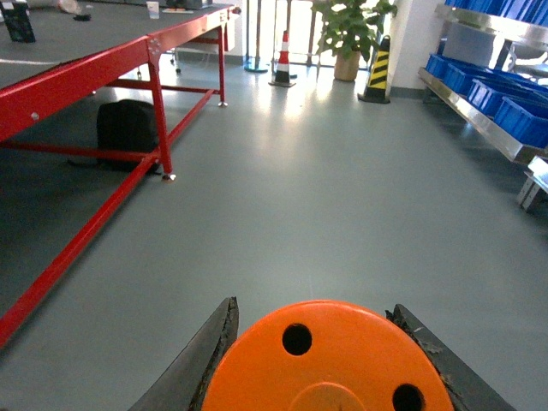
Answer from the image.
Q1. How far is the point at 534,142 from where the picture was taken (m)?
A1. 2.071

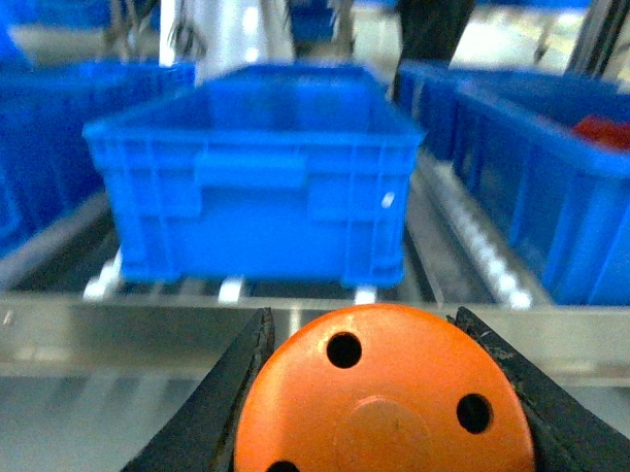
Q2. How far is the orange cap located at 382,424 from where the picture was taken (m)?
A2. 0.063

